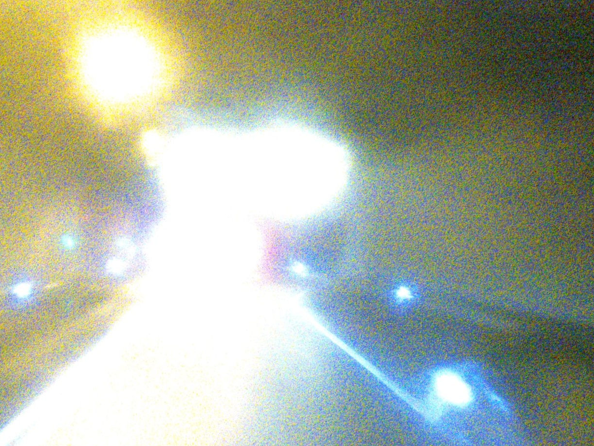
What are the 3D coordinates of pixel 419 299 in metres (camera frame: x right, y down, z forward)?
(3.37, 2.01, 21.87)

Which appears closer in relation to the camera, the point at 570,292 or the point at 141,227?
the point at 570,292

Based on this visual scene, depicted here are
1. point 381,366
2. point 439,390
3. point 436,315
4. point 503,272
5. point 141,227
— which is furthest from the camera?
point 141,227

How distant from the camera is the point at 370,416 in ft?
23.3

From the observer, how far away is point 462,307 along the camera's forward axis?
1860 cm

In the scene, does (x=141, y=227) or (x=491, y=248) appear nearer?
(x=491, y=248)

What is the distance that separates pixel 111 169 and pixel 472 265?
20.2 m

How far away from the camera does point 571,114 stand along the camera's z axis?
1563 centimetres

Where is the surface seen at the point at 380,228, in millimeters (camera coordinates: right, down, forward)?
(3969, 246, 38071)

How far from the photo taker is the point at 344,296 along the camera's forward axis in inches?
1502

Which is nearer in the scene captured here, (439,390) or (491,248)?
(439,390)

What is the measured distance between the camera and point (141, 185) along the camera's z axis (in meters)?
37.2

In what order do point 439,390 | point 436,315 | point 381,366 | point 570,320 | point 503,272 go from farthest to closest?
point 503,272 → point 436,315 → point 570,320 → point 381,366 → point 439,390

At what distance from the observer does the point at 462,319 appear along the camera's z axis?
55.5 feet

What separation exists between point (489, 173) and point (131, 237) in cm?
2111

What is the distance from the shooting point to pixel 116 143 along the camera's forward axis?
37098 mm

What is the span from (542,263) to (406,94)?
5819 mm

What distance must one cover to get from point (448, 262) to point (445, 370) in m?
16.1

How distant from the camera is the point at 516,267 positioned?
18.9m

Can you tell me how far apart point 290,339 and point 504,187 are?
19801mm

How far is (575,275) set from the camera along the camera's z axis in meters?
16.0

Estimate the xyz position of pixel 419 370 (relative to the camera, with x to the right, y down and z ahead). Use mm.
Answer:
(1364, 1571, 8874)

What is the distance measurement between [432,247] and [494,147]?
665 centimetres
